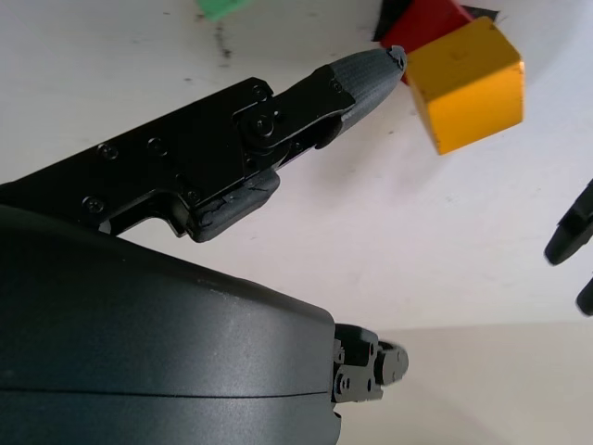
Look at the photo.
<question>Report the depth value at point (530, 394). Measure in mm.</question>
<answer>741mm</answer>
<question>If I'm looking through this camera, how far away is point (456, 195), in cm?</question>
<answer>40.8cm</answer>
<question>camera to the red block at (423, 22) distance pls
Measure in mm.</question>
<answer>224mm</answer>
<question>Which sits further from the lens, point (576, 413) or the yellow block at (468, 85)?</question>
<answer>Point (576, 413)</answer>
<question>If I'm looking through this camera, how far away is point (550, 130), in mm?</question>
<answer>338mm</answer>
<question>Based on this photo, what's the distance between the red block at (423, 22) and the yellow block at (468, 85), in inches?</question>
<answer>2.6in</answer>
